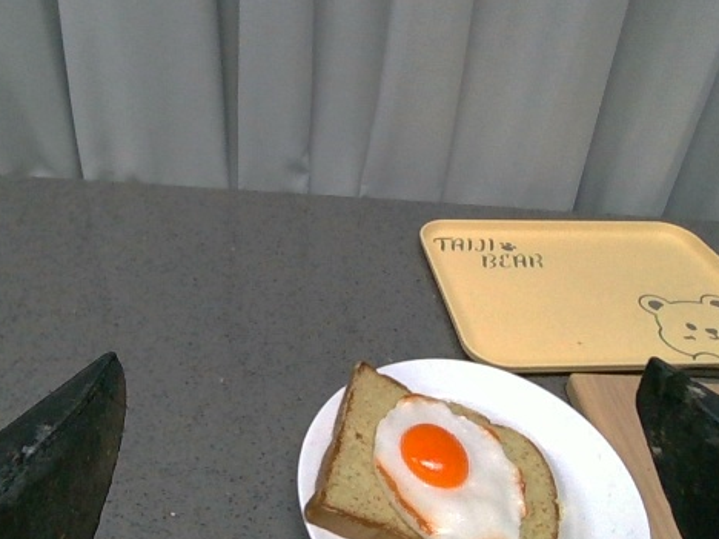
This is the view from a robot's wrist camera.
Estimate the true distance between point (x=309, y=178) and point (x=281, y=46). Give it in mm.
160
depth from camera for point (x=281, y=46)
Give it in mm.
620
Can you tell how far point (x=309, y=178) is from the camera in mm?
724
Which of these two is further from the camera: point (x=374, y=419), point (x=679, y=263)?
point (x=679, y=263)
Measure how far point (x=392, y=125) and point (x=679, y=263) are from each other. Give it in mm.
344
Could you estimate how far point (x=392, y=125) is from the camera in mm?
678
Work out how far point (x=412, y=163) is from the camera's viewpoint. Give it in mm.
709
